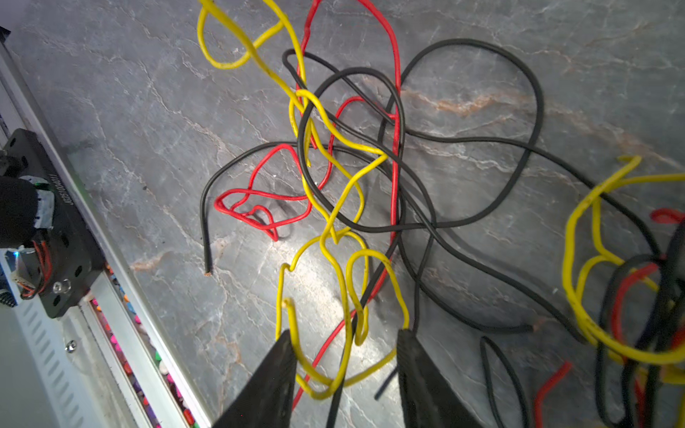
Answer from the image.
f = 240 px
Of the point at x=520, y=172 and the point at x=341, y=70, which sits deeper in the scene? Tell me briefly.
the point at x=341, y=70
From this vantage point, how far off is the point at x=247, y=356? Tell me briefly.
Estimated at 17.1 cm.
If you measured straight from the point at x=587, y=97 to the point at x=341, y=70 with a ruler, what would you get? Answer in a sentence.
My estimate is 14.4 cm.
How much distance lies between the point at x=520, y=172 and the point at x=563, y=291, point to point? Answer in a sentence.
That's roughly 6.3 cm.
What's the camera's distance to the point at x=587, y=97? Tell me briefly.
About 13.2 cm from the camera.
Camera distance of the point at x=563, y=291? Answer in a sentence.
Its depth is about 12.6 cm.
